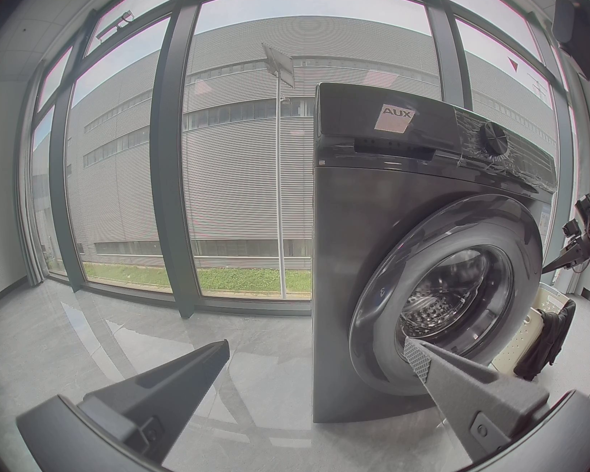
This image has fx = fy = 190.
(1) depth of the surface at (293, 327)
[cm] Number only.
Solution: 90.5
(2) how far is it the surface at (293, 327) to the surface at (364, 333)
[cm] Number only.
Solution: 72.7
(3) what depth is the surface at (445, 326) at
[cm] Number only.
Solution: 37.0
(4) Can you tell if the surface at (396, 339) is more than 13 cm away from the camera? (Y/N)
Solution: Y
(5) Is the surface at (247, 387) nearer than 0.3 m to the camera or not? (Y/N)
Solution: N
